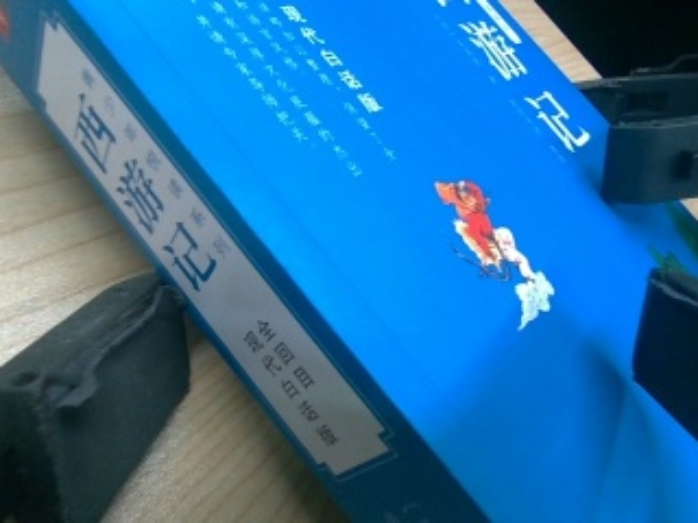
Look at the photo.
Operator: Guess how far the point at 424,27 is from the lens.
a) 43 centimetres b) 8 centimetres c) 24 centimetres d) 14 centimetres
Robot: d) 14 centimetres
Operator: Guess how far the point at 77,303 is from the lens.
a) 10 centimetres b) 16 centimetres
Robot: a) 10 centimetres
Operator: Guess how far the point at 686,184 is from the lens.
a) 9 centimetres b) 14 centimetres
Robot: b) 14 centimetres
